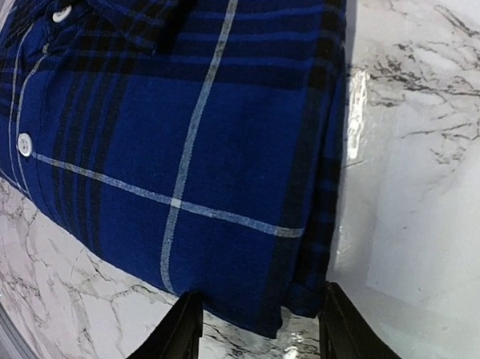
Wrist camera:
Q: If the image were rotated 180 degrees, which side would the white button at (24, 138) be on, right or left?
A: right
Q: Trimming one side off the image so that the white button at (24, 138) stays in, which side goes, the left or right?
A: right
